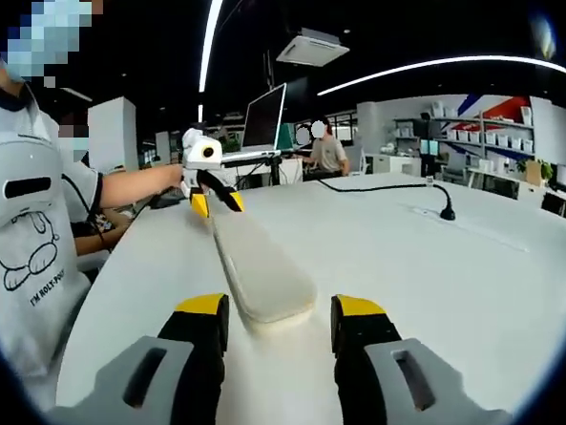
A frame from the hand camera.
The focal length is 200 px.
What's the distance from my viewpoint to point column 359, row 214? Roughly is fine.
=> 38 centimetres
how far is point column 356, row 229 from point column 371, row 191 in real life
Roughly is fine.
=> 31 centimetres
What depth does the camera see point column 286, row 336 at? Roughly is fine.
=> 13 centimetres
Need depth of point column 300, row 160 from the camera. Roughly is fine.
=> 214 centimetres
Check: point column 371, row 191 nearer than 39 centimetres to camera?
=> nope
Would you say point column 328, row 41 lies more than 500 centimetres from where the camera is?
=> nope
